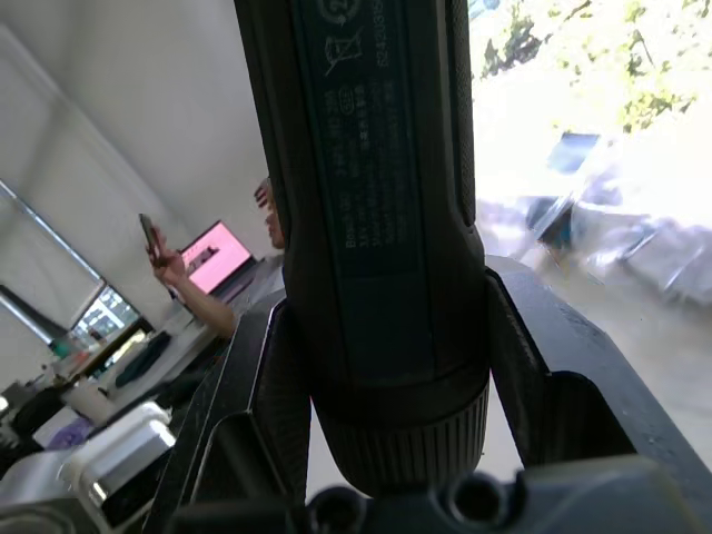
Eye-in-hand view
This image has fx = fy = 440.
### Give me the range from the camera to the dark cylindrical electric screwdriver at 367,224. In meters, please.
0.066 meters.

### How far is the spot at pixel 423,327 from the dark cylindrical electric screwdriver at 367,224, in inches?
0.8 inches.

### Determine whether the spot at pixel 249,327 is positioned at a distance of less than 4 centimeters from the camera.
No.

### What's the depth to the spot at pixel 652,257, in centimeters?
32.8 centimeters.

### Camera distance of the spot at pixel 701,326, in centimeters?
28.9 centimeters.

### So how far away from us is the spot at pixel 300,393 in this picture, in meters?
0.080 meters.

